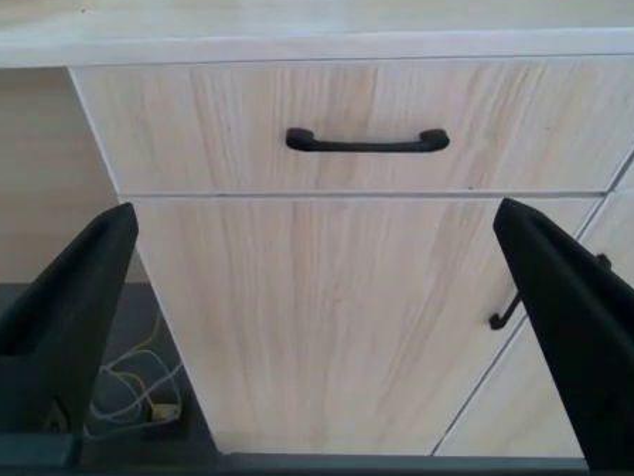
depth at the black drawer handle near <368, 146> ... 38.6 cm
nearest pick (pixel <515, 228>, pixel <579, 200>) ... pixel <515, 228>
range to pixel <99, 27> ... 32.0 cm
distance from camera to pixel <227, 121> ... 37.0 cm
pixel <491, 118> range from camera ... 39.0 cm
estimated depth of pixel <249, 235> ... 48.9 cm
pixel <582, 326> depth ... 9.0 cm
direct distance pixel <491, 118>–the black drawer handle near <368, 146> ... 10.4 cm
